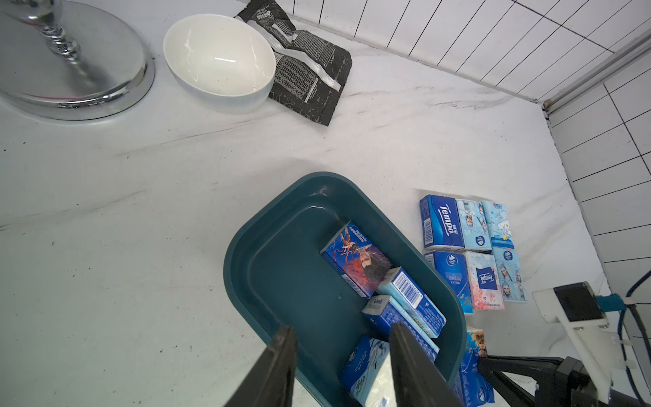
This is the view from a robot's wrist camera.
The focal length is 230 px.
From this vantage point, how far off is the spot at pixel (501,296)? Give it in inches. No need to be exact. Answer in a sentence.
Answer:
The z-distance from the camera to the spot at pixel (501,296) is 13 in.
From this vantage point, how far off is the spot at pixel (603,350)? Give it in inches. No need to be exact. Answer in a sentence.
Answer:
The z-distance from the camera to the spot at pixel (603,350) is 8 in.
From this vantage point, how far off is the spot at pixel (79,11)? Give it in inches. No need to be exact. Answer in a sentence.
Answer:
The z-distance from the camera to the spot at pixel (79,11) is 11 in.
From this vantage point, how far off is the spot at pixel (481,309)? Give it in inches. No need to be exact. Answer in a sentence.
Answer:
The z-distance from the camera to the spot at pixel (481,309) is 12 in.
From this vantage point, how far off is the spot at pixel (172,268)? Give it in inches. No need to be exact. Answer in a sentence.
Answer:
The z-distance from the camera to the spot at pixel (172,268) is 9 in.
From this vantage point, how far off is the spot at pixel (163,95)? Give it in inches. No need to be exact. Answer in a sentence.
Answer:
The z-distance from the camera to the spot at pixel (163,95) is 11 in.
